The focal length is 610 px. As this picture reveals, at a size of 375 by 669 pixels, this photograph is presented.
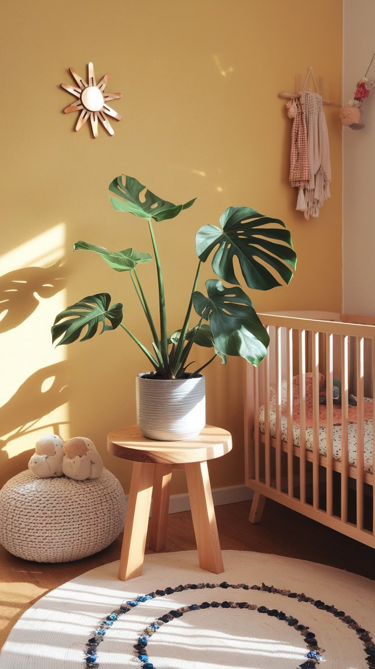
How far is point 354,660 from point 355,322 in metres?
1.47

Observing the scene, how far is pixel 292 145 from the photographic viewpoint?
2.66m

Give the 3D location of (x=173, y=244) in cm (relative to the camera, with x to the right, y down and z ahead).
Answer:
(-6, -37, 251)

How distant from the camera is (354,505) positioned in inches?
102

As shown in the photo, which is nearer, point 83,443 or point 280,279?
point 83,443

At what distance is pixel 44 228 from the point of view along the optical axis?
2.27 m

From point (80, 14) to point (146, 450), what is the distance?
5.33 feet

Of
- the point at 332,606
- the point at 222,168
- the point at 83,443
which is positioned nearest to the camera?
the point at 332,606

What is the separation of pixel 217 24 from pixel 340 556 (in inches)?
84.0

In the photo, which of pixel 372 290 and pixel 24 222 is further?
pixel 372 290

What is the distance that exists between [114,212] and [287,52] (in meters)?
1.09

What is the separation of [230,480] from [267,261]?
127cm

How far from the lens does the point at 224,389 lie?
8.71 feet

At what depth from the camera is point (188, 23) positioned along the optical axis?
246cm

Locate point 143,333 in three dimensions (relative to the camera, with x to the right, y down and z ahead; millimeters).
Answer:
(-178, -3, 2488)

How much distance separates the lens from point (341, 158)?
285cm

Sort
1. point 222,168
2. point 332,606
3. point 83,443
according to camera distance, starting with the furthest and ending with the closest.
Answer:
point 222,168 > point 83,443 > point 332,606

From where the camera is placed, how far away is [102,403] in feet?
7.95

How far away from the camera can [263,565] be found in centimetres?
202

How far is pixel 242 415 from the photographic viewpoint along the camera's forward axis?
271 cm

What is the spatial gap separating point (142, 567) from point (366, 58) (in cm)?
228

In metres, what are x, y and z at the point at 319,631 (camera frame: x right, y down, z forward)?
(0.35, 0.79, 1.62)
